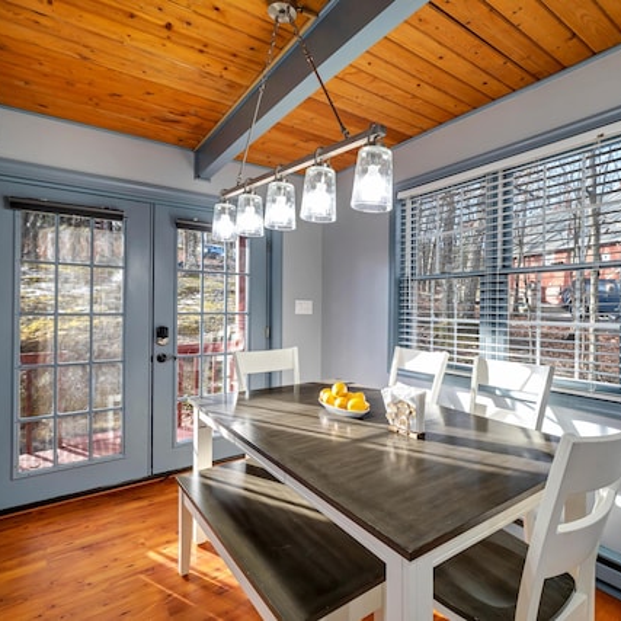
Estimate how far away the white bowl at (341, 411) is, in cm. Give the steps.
Edges: (319, 403), (369, 411)
True span ≈ 20.9 cm
Span in the image = √((369 − 319)² + (411 − 403)²) = 51 px
Focal length ≈ 410 px
Depth = focal length × true span / span in the image = 410 × 20.9 / 51 = 168.0 cm
